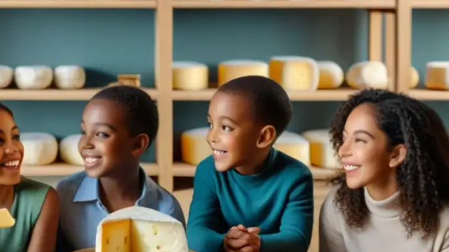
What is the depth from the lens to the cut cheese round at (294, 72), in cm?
355.3
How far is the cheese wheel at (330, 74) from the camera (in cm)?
365.4
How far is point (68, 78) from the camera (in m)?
3.63
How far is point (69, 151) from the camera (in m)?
3.63
